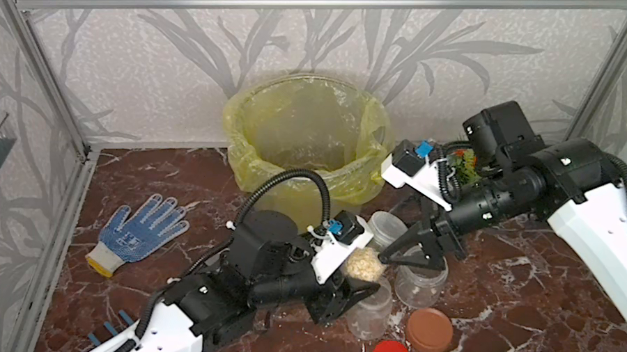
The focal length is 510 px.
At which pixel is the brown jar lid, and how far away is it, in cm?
(428, 332), 92.1 cm
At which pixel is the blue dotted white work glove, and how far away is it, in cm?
(125, 239), 105.9 cm
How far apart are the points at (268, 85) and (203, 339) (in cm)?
54.2
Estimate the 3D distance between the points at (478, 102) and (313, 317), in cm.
75.2
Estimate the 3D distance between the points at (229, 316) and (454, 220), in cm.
28.3
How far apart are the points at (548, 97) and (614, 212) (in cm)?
77.7
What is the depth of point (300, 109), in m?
0.988
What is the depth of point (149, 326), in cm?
51.4
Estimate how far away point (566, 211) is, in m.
0.496
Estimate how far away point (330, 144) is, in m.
1.054
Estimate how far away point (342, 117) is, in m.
0.965
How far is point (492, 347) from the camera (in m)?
0.920
